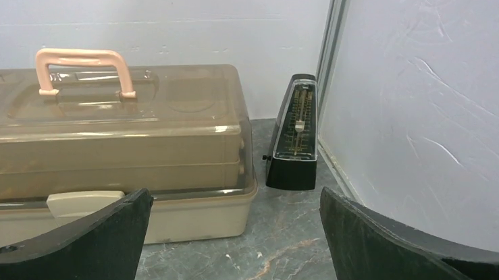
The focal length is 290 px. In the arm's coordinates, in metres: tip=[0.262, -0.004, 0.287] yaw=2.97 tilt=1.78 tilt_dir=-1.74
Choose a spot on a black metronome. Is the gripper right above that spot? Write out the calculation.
Black metronome: at (293, 133)
Spot straight below the gripper: (233, 273)
Offset right in the image ≈ 0.100 m
Offset up in the image ≈ 0.306 m
Image right, in the arm's axes = (cos(yaw), sin(yaw)) = (cos(2.97), sin(2.97)) = (-0.985, 0.171)
Image up, in the arm's axes = (-sin(yaw), cos(yaw)) = (-0.171, -0.985)
Move = offset right × image right + offset up × image up = 0.100 × (-0.985, 0.171) + 0.306 × (-0.171, -0.985) = (-0.151, -0.284) m
Target = tip + move = (0.262, -0.004) + (-0.151, -0.284) = (0.111, -0.288) m
Length of the move = √((-0.151)² + (-0.284)²) = 0.322 m
Lined up (within 0.02 m)? 0.322 ≥ 0.02, so no
